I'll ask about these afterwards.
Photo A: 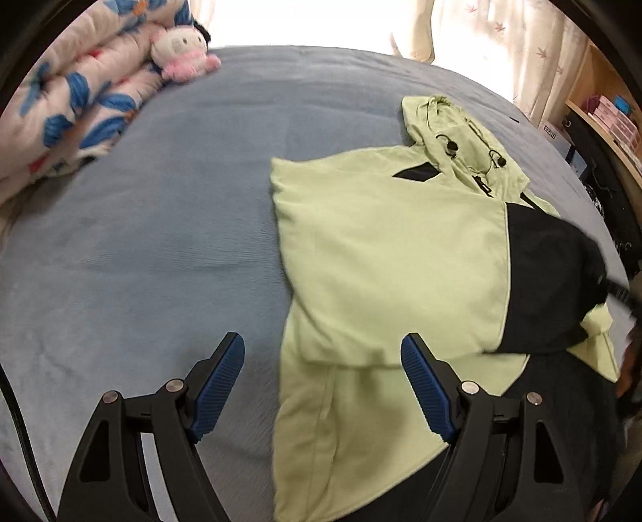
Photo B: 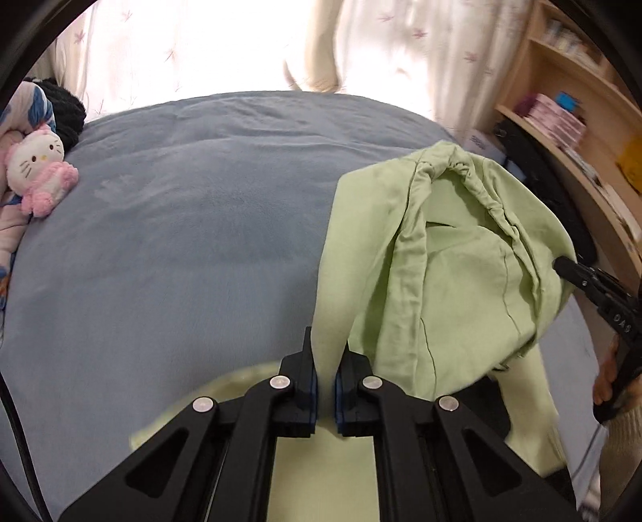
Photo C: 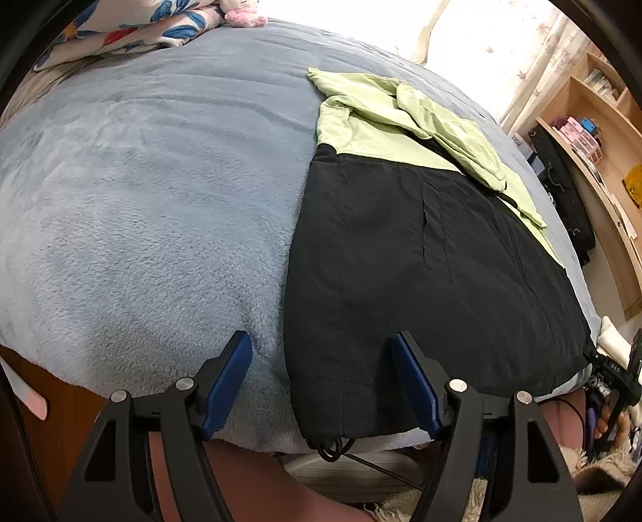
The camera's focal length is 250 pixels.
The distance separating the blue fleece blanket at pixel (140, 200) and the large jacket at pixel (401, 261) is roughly 18 centimetres.
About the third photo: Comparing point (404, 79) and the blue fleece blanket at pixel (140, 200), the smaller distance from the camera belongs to the blue fleece blanket at pixel (140, 200).
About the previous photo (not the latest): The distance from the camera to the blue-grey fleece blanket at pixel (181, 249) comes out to 26 centimetres.
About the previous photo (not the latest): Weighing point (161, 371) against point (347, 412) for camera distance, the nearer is point (347, 412).
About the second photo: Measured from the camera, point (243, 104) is 53 centimetres away.
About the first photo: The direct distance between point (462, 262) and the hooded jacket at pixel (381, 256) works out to 8 centimetres.
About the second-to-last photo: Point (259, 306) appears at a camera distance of 25 centimetres.
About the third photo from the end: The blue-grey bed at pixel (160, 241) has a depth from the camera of 21 centimetres.
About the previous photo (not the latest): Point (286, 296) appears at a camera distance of 26 centimetres.
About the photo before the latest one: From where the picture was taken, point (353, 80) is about 74 centimetres away.
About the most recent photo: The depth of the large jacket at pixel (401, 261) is 16 centimetres.
